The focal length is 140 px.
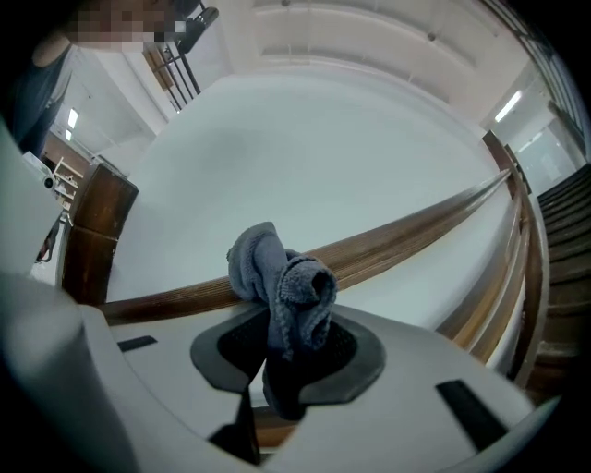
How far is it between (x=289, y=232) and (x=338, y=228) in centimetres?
8.6

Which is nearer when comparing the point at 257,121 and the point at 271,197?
the point at 271,197

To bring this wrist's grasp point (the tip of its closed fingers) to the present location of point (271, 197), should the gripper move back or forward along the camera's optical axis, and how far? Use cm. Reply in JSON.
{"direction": "forward", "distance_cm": 14.6}

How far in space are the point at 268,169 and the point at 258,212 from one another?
98 mm

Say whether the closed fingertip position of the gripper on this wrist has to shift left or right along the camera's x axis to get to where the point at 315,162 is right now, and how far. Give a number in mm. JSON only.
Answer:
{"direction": "right", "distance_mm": 49}

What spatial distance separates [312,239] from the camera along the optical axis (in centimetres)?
23.3

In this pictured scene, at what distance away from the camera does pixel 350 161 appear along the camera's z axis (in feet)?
0.93

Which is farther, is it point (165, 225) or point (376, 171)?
point (376, 171)

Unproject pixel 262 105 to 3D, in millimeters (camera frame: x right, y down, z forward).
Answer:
(-103, -406, 341)

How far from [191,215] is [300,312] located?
0.28m

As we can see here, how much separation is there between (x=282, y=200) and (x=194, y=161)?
25.8 centimetres

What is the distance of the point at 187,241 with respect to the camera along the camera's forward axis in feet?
0.74

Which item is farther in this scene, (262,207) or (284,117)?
(284,117)

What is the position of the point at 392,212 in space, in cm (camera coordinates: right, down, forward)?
(20.0, -4.4, 25.1)

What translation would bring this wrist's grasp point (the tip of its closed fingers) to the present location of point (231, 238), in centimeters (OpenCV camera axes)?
(-10.4, -4.5, 12.2)

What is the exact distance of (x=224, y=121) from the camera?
32.0 centimetres

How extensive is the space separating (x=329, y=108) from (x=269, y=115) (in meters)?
0.19

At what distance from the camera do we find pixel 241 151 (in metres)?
0.28

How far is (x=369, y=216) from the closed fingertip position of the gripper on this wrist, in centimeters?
22.4

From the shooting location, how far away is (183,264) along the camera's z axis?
0.702ft

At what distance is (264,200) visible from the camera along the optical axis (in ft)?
0.82

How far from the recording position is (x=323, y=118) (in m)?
0.32

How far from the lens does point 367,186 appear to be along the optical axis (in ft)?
0.87

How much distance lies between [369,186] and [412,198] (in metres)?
0.12

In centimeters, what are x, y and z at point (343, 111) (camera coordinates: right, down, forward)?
(15.2, -38.7, 34.1)
